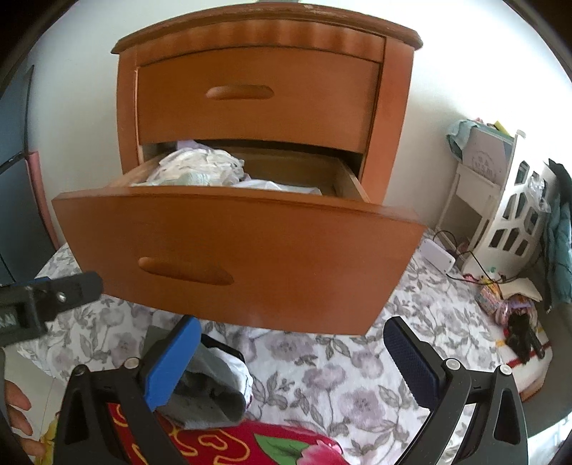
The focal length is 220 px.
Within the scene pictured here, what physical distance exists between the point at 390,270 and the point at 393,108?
23.6cm

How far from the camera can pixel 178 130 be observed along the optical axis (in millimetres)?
274

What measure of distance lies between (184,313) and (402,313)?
397 mm

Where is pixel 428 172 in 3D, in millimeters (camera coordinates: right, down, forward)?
(484, -278, 621)

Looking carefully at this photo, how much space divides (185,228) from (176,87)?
0.864 ft

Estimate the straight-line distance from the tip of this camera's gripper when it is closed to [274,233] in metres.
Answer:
0.054

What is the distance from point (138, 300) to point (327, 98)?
359 millimetres

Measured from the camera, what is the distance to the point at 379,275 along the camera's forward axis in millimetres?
168

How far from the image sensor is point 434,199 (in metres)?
0.677

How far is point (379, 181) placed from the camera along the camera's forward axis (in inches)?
12.05

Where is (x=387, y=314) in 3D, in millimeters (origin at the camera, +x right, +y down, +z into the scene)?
(194, 126, 395)

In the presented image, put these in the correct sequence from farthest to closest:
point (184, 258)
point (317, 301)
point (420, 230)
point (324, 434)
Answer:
1. point (324, 434)
2. point (317, 301)
3. point (184, 258)
4. point (420, 230)

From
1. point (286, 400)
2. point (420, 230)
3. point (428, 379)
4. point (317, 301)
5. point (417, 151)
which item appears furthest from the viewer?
point (417, 151)

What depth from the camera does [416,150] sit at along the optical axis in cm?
58.4

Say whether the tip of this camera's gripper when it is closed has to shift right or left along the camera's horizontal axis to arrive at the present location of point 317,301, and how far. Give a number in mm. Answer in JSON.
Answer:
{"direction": "right", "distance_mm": 23}

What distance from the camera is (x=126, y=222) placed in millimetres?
149

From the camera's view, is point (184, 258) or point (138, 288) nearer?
point (184, 258)

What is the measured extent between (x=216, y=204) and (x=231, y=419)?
17.0 cm

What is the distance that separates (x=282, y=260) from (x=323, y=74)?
258 millimetres

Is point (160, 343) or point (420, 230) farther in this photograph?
point (420, 230)

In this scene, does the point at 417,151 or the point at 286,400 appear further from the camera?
the point at 417,151

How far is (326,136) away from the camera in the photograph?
10.99 inches

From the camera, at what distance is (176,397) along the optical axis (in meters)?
0.141

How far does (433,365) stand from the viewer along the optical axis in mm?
63

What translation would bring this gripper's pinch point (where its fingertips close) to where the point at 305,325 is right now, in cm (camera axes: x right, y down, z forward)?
(1.4, 3.8, 8.5)

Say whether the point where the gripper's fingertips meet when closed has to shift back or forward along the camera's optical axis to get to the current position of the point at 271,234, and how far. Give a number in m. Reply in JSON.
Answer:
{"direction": "forward", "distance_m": 0.020}

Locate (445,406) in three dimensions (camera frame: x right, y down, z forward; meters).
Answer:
(0.049, 0.048, 0.042)
